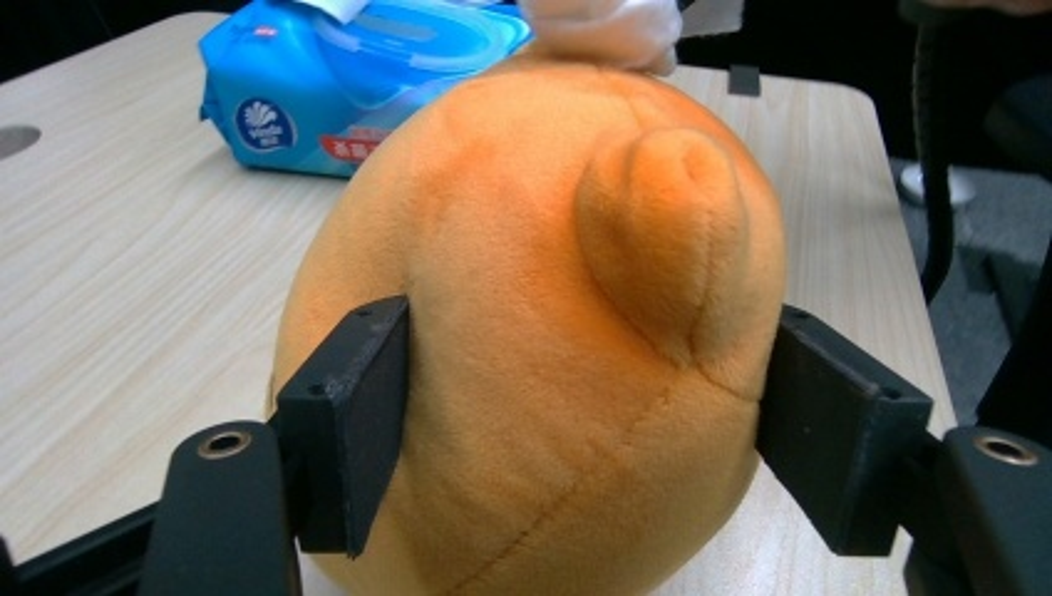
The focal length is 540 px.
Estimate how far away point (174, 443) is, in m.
0.182
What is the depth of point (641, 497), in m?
0.077
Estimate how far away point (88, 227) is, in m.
0.270
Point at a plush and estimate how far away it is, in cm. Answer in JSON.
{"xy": [559, 207], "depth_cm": 8.1}
